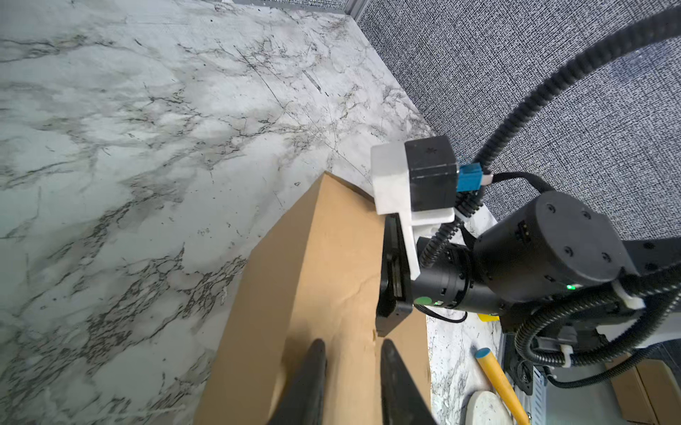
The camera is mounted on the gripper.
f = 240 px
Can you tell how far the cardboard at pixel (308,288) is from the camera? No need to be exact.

0.10m

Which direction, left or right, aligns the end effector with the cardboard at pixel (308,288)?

left

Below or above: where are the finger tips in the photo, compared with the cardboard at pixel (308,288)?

below

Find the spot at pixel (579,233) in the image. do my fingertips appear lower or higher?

lower

